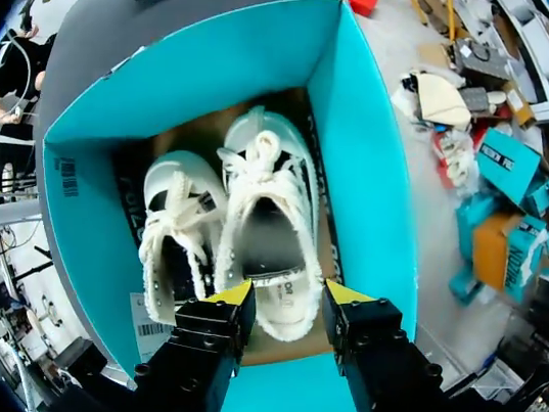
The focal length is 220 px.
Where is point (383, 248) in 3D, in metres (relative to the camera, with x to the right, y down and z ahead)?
(0.082, 0.033, 0.146)

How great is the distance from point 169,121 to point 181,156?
0.183 feet

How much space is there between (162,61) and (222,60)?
5.0 centimetres

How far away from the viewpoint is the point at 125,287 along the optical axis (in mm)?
193

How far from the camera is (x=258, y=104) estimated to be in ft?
0.79

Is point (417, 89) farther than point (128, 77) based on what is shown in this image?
Yes

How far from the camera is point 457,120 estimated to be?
73.0cm

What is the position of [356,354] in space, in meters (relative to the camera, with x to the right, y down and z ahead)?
(0.028, 0.054, 0.061)

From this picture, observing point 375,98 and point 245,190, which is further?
point 245,190

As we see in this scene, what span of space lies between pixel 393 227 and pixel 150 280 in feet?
0.70

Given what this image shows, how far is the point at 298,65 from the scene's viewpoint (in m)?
0.17

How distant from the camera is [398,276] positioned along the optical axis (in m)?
0.13

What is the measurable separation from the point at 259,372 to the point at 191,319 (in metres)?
0.29

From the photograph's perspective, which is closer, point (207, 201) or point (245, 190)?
point (245, 190)

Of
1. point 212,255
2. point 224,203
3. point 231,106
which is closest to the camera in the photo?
point 212,255

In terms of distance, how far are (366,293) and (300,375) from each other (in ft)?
0.59

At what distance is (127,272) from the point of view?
204mm

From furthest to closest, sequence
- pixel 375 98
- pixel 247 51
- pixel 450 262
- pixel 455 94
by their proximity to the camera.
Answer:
1. pixel 450 262
2. pixel 455 94
3. pixel 247 51
4. pixel 375 98

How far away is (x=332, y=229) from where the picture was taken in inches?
9.51

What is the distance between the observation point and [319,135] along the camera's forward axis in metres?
0.22

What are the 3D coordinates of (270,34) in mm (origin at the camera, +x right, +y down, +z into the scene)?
(-6, -124, 120)

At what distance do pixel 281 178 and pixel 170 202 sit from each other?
0.11m

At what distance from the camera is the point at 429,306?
1.02 metres
